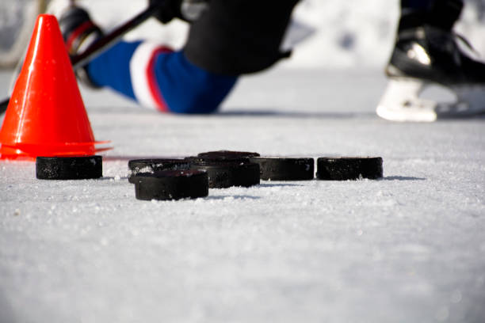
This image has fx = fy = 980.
Q: For this photo, is the blue hockey sock at <160, 78> or the black hockey puck at <170, 184> closer to the camera? Reply in plain English.
A: Of the blue hockey sock at <160, 78> and the black hockey puck at <170, 184>, the camera is closer to the black hockey puck.
